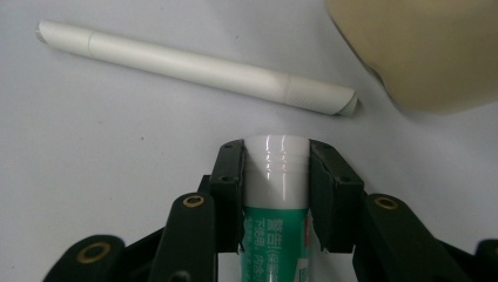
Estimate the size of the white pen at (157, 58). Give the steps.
True span ~ 14.3 cm
Edges: (36, 30), (354, 105)
Span in pixels = sqrt((354 - 36)**2 + (105 - 30)**2) = 327 px
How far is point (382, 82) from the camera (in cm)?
11.2
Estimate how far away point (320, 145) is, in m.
0.084
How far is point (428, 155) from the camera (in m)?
0.107
